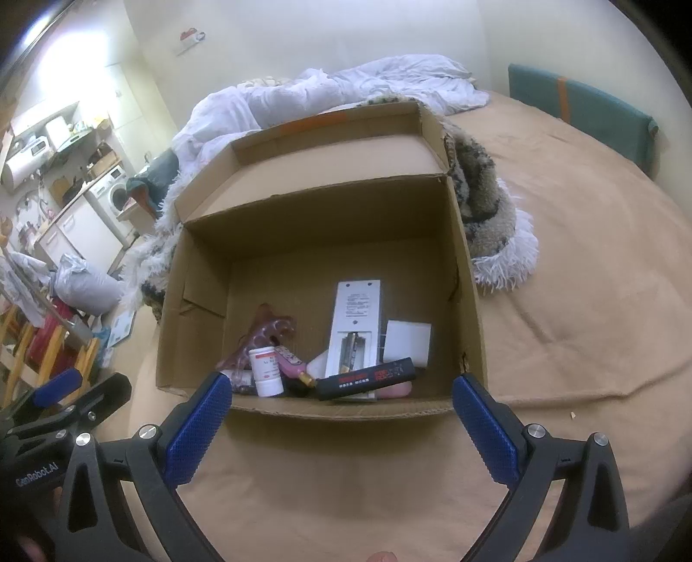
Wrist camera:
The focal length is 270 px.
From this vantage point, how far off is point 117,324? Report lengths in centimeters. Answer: 123.4 cm.
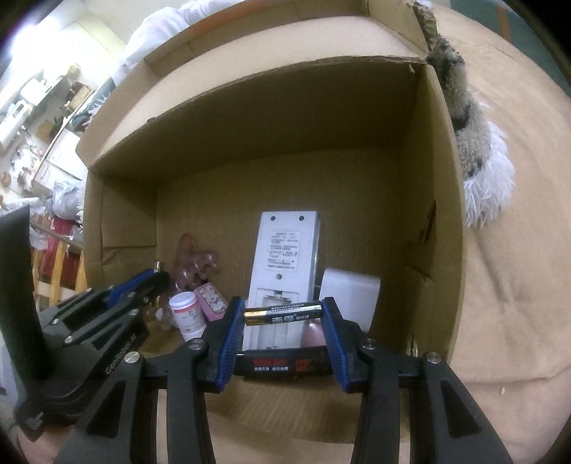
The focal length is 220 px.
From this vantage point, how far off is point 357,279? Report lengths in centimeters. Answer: 14.7 cm.
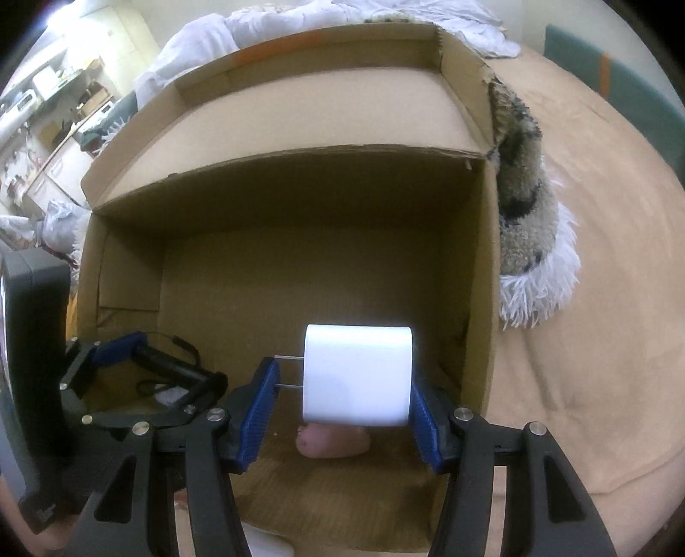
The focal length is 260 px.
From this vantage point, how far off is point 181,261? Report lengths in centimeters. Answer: 23.1 cm.
